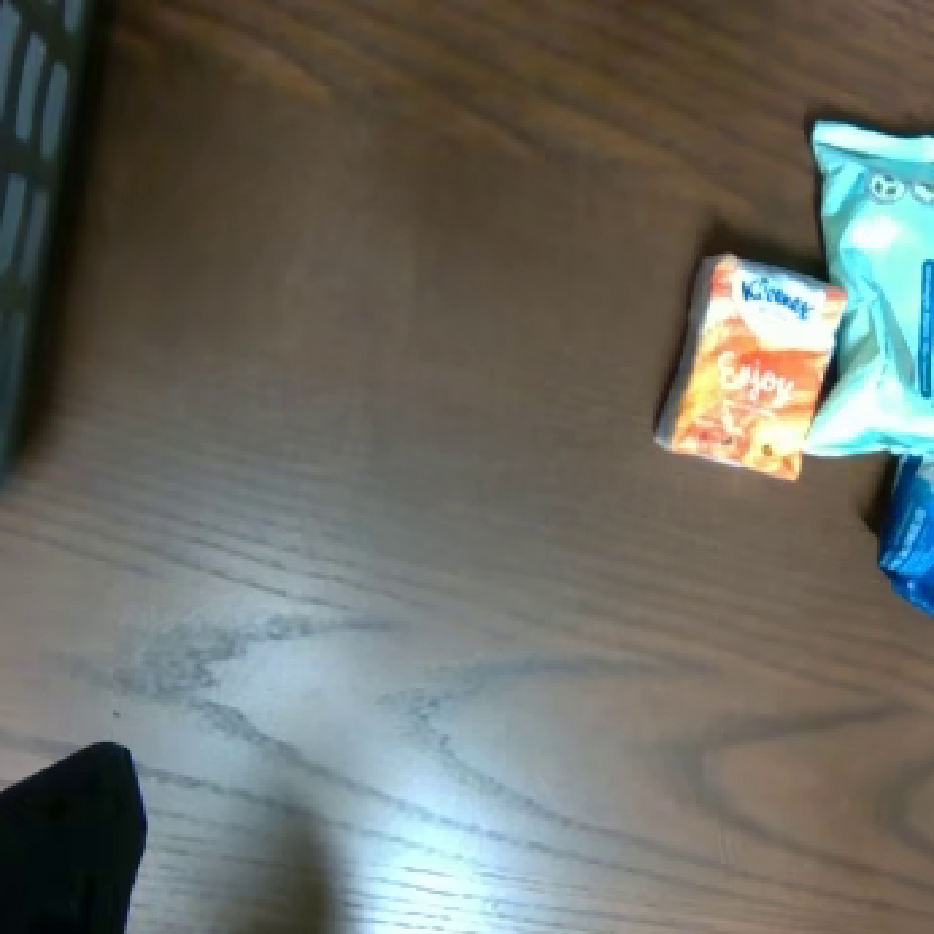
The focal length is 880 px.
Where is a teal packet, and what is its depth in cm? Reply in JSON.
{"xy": [919, 193], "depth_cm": 31.0}
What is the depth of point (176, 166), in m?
0.302
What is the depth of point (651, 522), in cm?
34.6
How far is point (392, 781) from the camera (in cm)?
34.3
